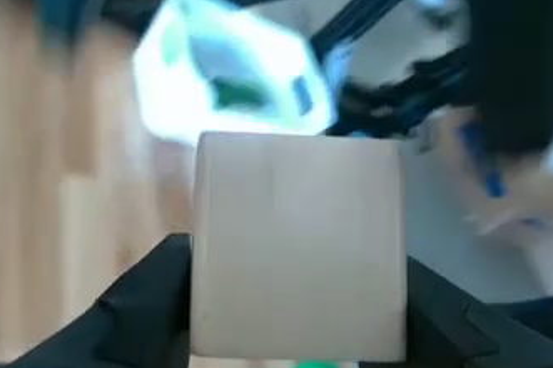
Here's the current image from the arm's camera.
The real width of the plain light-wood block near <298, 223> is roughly 0.033m.
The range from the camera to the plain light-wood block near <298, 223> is 0.087m.
